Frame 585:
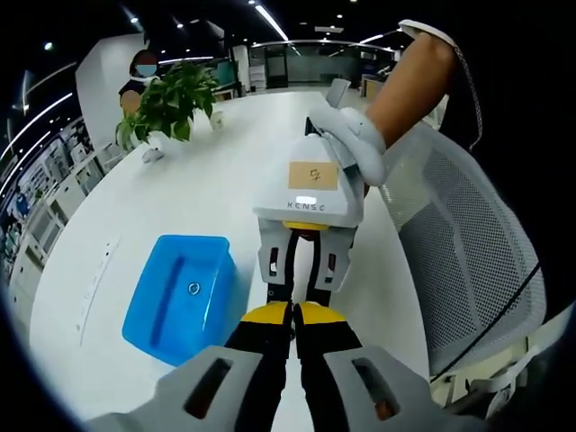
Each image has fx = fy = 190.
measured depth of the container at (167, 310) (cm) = 20.0
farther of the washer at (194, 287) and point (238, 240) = point (238, 240)
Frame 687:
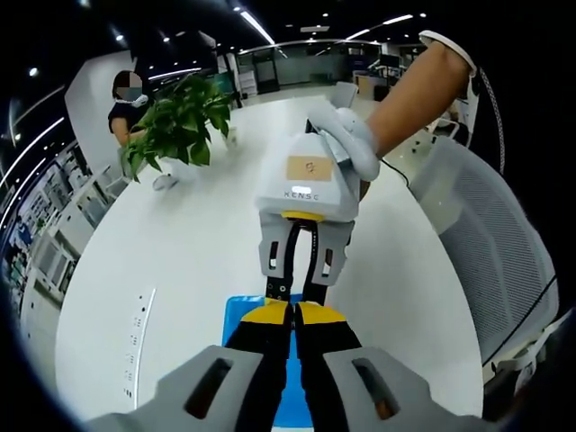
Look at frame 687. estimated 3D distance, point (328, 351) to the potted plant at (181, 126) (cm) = 50.9
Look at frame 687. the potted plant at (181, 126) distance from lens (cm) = 37.5
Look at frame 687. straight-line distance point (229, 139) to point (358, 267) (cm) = 61.1
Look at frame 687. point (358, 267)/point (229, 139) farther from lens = point (229, 139)
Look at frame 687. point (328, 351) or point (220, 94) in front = point (328, 351)
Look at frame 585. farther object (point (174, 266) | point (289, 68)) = point (289, 68)
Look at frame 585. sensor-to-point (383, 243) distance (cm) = 26.8
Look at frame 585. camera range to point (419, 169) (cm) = 30.5
